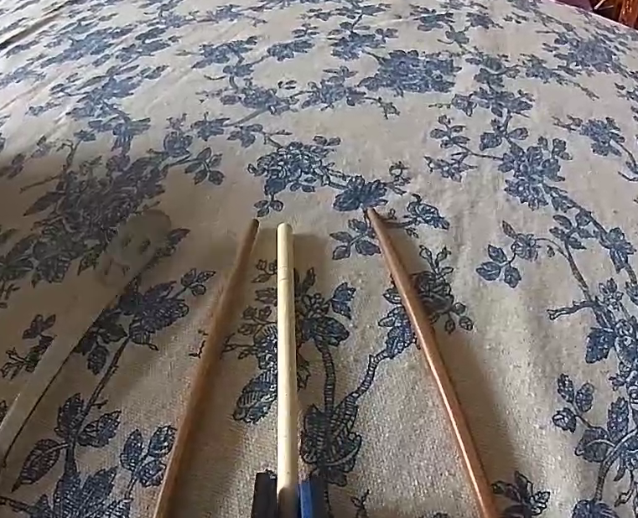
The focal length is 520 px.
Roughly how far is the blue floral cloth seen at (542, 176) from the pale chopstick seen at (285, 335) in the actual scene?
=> approx 14.8 centimeters
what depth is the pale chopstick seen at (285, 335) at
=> 15.2 centimeters.
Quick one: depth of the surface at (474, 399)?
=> About 14.5 centimeters.
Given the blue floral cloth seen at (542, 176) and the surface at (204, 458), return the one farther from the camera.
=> The blue floral cloth seen at (542, 176) is further.
